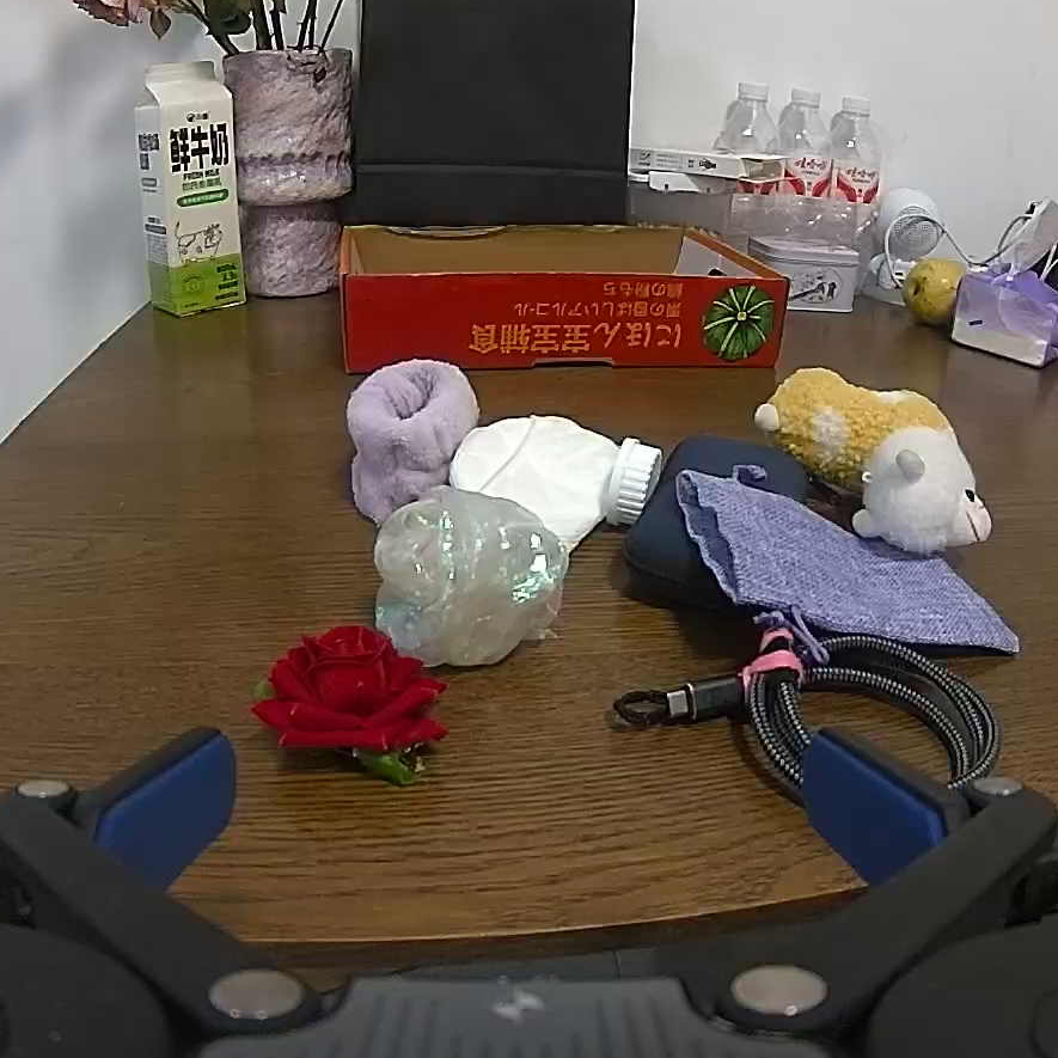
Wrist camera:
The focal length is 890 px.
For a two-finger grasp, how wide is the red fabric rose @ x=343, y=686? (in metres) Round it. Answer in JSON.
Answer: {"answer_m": 0.05}
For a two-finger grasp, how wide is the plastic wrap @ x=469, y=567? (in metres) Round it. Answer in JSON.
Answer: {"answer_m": 0.06}
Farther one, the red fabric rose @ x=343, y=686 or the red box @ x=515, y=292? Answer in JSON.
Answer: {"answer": "red box"}
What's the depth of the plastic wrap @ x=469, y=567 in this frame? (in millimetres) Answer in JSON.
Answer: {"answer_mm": 298}
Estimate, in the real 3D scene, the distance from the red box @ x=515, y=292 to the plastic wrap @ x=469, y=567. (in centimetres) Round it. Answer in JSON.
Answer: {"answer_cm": 35}
